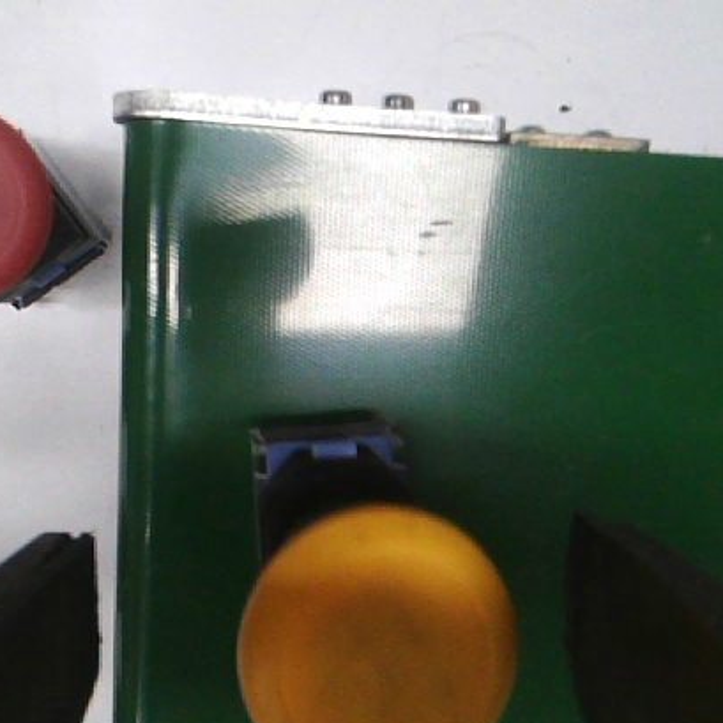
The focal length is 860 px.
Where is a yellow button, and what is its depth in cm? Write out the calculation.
Position in the image: (377, 637)
Opposite edges: (239, 649), (517, 649)
Size in pixels = 517 − 239 = 278 px
Real size ≈ 3.9 cm
Distance from the camera = focal length × real size / size in pixels = 860 × 3.9 / 278 = 12.1 cm
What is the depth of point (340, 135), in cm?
18.0
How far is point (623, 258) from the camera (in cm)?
19.0
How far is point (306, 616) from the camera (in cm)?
11.8
